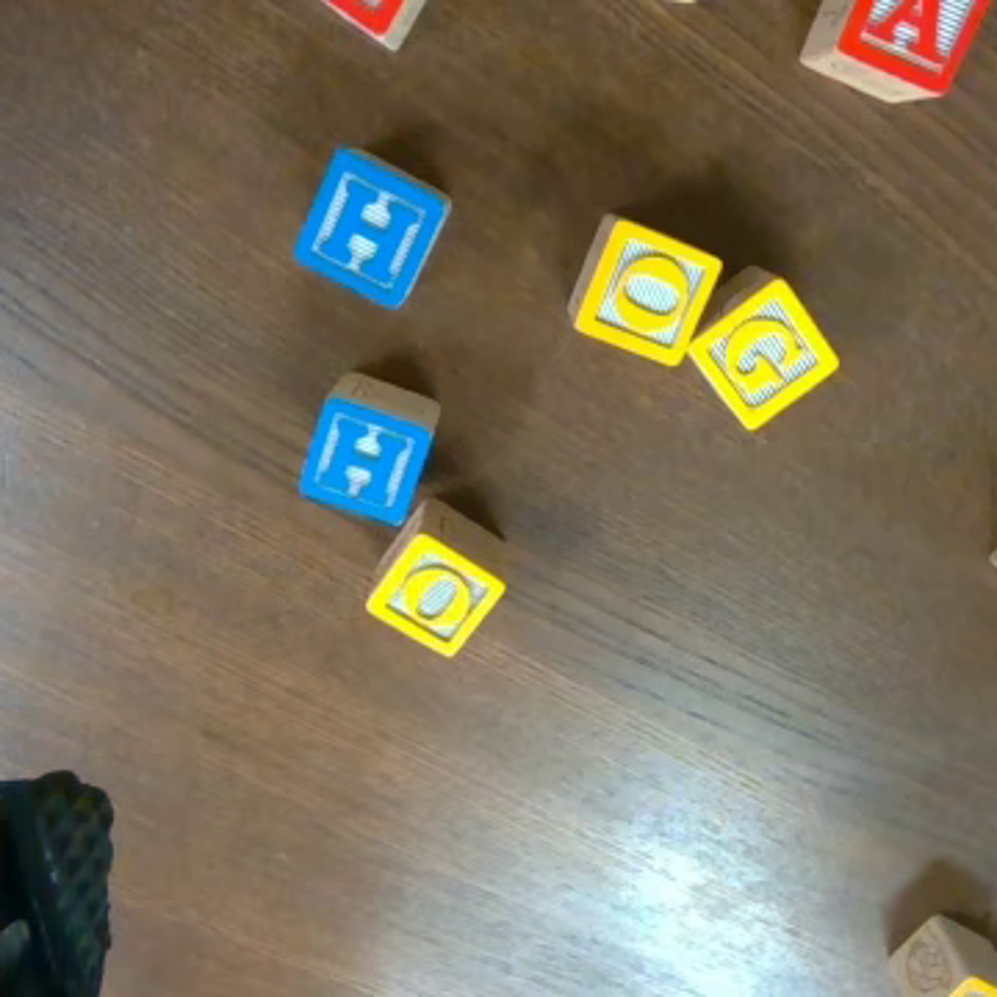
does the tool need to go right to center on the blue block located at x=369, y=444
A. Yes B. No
B. No
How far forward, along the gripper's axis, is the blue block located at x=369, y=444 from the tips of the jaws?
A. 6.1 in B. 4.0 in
A. 6.1 in
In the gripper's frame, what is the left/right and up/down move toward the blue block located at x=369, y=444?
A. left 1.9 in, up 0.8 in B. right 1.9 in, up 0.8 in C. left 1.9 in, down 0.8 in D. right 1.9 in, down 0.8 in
C. left 1.9 in, down 0.8 in
